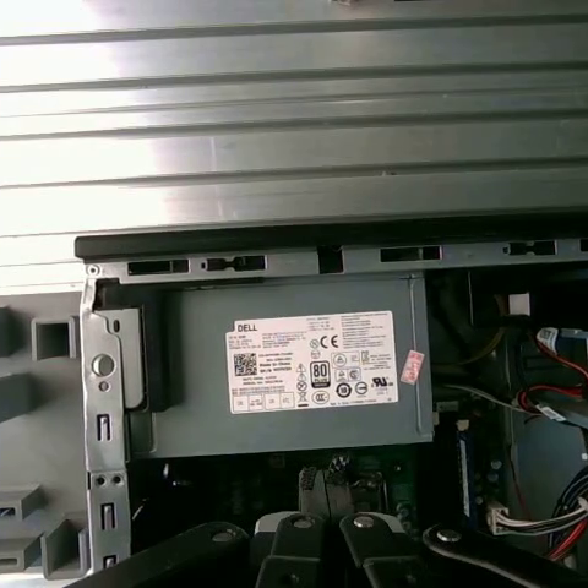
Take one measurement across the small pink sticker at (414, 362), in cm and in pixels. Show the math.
Physical size ≈ 1.5 cm
Opposite edges: (408, 382), (418, 352)
Apparent size = sqrt((418 - 408)^2 + (382 - 352)^2) = 32 px
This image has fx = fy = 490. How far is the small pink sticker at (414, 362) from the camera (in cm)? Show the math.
Depth = focal length * physical size / apparent size = 490 * 1.5 / 32 = 23.0 cm
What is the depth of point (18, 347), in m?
0.37
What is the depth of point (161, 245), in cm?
21.1
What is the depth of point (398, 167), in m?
0.39
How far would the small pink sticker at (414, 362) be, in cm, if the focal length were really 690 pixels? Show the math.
Depth = focal length * physical size / apparent size = 690 * 1.5 / 32 = 32.3 cm
